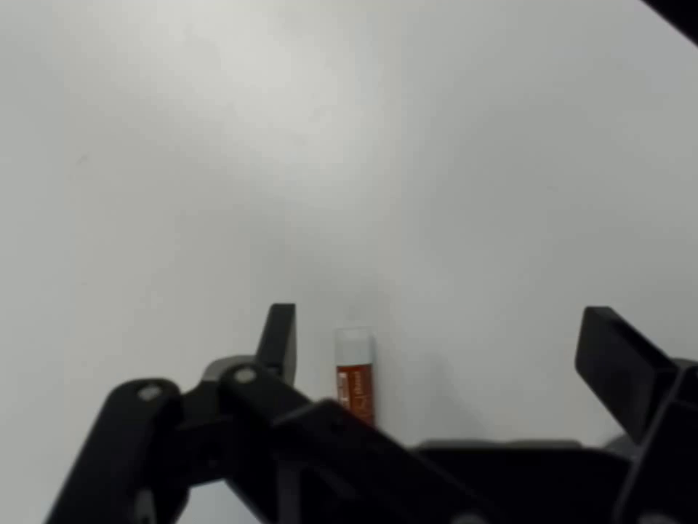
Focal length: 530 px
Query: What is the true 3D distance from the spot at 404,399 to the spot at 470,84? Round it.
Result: about 7 inches
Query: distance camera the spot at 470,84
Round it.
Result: about 11 inches
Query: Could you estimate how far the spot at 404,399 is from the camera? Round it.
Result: about 10 inches
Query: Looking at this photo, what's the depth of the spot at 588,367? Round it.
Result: about 6 inches
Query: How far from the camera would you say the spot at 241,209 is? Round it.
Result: about 11 inches
